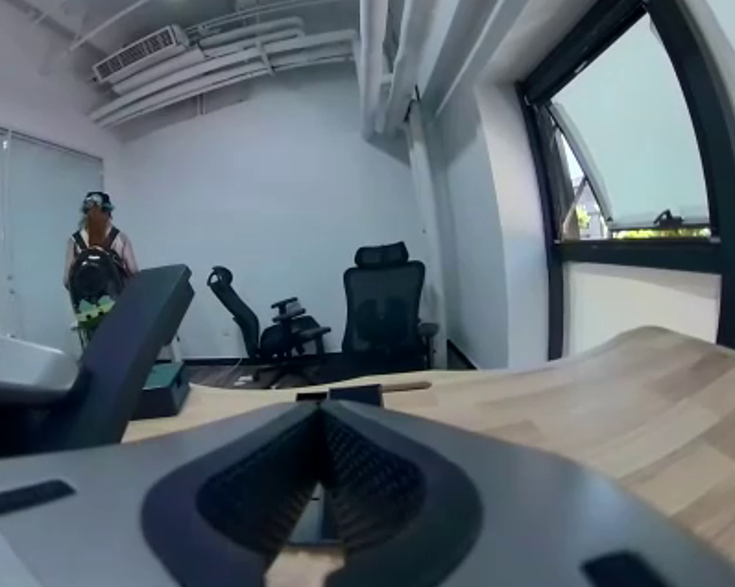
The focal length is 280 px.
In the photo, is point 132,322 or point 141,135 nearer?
point 132,322

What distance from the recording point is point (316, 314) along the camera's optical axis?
2.355 metres

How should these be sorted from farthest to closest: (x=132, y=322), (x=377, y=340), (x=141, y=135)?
(x=141, y=135) > (x=377, y=340) > (x=132, y=322)

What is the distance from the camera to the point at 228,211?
2192 millimetres

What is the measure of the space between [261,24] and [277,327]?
245.6 centimetres

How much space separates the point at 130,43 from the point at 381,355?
353.0cm

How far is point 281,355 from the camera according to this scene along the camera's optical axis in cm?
203.9

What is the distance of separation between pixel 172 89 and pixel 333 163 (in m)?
1.635

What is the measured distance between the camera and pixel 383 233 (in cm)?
227.5

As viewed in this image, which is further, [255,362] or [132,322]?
[255,362]

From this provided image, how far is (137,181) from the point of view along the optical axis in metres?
2.095

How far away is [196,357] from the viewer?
237.2 cm

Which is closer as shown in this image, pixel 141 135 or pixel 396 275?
pixel 396 275

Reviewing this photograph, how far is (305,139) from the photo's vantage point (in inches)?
84.11

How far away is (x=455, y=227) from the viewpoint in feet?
6.362

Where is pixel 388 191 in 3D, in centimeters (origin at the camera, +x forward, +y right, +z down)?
(223.0, 19.1, -84.4)

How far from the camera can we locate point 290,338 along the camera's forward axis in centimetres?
187.2

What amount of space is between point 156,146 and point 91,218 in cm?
156.0

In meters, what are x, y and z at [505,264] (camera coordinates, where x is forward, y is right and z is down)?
(1.302, 0.662, -0.127)

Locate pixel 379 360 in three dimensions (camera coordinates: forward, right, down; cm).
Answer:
(151.7, 6.9, 36.6)

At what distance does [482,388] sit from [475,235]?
1.288 m

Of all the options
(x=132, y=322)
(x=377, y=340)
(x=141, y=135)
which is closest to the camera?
(x=132, y=322)

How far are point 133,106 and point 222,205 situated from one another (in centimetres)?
137.2
